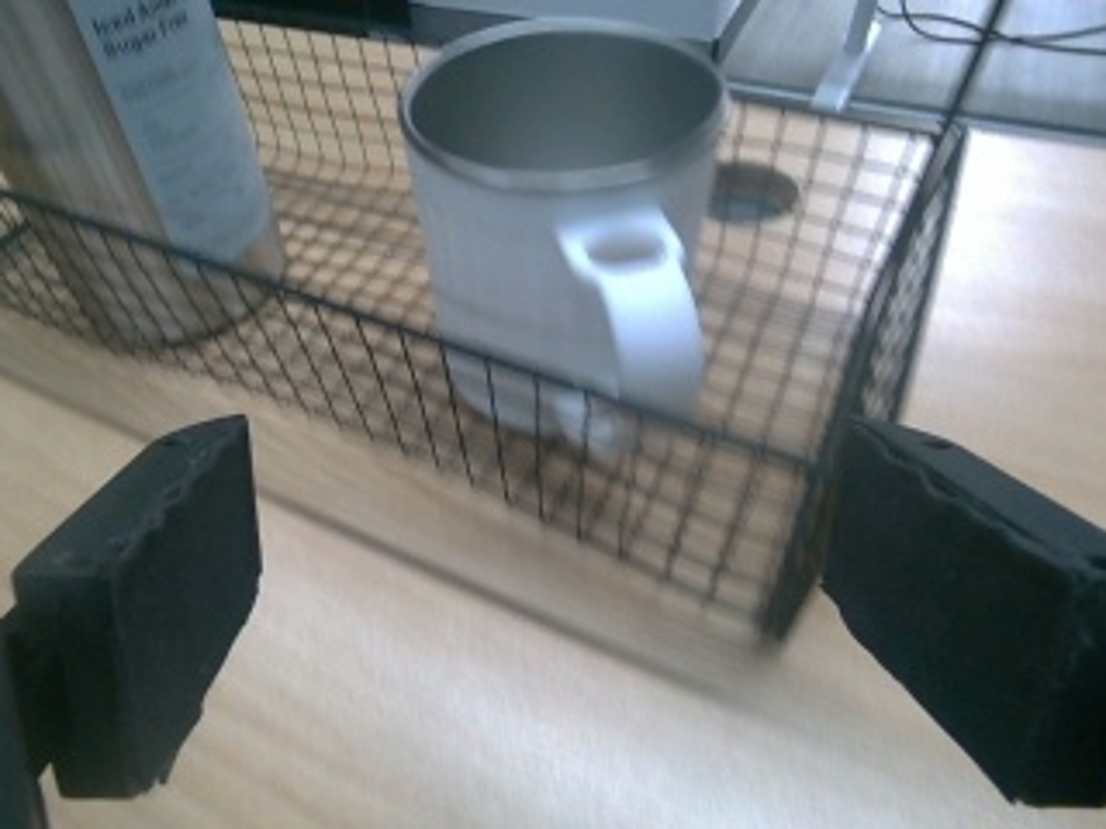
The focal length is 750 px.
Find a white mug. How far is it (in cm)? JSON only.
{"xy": [558, 226], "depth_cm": 18.2}
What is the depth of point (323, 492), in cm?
25.0
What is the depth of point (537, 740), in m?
0.193
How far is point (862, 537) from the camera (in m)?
0.088
